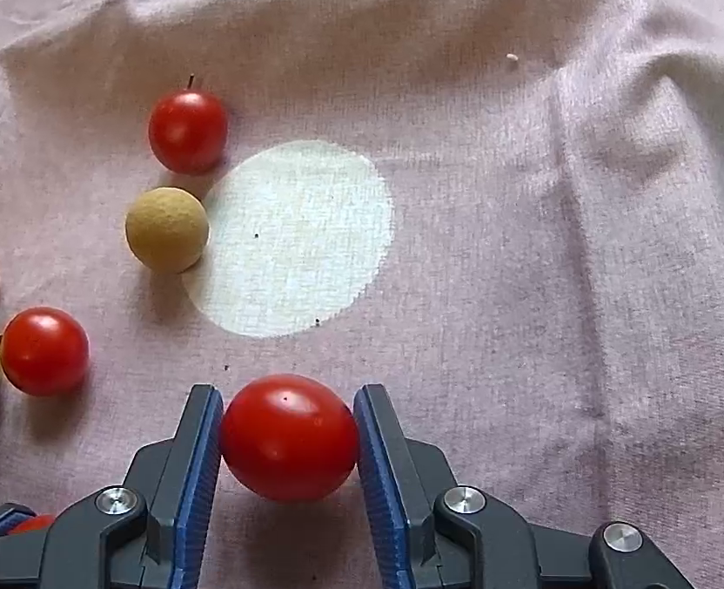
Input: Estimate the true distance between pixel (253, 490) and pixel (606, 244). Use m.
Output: 0.102 m.
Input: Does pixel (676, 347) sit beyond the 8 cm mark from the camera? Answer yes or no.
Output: Yes.
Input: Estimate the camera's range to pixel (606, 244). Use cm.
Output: 12.4 cm.
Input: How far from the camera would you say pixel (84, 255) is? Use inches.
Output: 6.7 in.
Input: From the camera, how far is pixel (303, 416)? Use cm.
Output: 10.7 cm.
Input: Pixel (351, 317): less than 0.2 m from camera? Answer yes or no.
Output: Yes.
